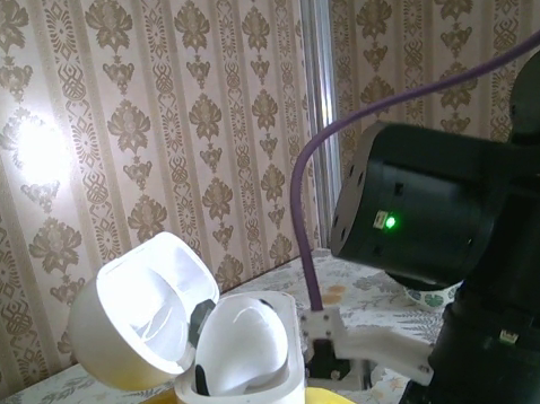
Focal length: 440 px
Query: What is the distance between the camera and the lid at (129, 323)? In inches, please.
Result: 2.8 inches, roughly.
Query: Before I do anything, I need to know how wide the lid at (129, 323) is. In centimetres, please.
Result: Just about 3.1 centimetres.
